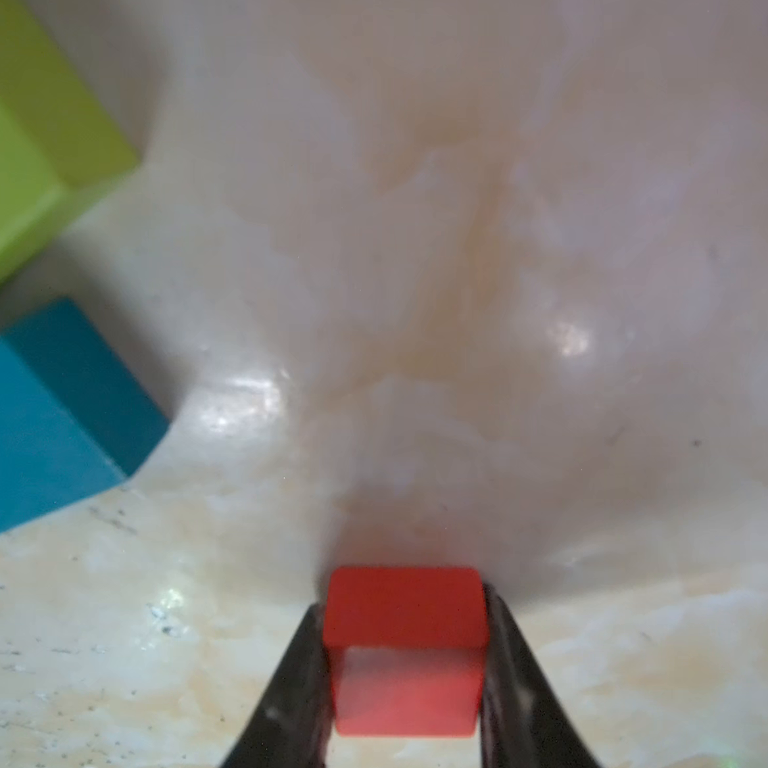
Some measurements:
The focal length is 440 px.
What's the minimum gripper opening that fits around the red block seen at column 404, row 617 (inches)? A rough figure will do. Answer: 1 inch
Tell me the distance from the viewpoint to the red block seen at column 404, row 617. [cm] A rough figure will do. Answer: 8 centimeters
